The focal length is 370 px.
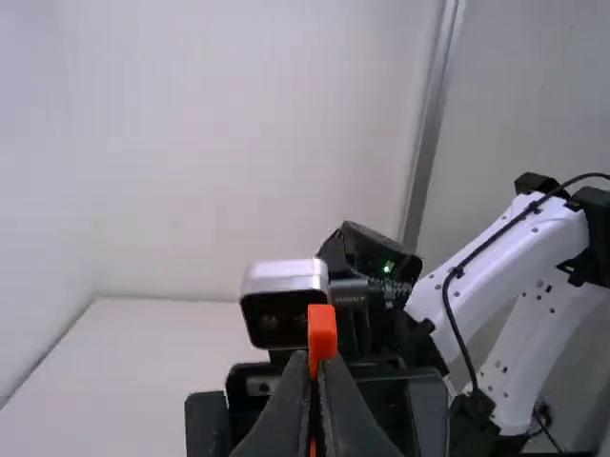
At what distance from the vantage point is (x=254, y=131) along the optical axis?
0.845m

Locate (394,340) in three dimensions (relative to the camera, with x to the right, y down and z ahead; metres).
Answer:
(0.065, 0.087, 0.297)

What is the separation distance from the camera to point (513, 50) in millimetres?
803

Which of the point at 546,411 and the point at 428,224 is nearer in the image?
the point at 428,224

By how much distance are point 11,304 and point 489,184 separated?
3.392 ft

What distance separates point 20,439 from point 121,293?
42.6cm

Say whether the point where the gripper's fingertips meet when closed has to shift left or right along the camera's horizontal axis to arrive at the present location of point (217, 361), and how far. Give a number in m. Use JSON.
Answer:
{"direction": "left", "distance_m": 0.198}

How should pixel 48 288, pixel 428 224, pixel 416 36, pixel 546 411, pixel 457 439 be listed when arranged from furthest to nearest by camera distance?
pixel 546 411 > pixel 428 224 > pixel 416 36 > pixel 48 288 > pixel 457 439

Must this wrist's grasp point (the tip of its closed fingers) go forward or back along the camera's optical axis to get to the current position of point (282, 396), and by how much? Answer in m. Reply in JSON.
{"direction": "back", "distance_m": 0.027}

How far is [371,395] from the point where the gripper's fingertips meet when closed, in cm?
11.1

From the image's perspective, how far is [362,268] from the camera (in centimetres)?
27.4

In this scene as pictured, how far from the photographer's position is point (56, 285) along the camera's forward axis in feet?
2.568

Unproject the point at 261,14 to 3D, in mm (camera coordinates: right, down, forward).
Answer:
(-106, -449, 762)

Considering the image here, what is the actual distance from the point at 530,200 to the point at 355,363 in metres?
0.268

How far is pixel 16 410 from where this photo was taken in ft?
2.000

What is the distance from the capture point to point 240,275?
972 mm

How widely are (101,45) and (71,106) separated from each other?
145 millimetres

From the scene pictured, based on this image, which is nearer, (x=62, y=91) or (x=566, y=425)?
(x=62, y=91)

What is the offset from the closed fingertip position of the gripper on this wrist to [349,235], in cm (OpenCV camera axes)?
(2.7, -3.2, 19.1)

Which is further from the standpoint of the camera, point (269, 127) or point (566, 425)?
point (566, 425)

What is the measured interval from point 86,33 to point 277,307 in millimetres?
839

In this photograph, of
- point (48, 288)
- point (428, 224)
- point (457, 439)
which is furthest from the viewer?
point (428, 224)

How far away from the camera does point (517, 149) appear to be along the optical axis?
886mm

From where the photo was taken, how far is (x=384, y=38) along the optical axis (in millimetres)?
800

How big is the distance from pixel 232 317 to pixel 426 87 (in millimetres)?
714

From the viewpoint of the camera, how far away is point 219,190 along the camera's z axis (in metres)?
0.886

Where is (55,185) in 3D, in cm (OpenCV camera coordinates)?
(-53.0, -9.7, 75.8)
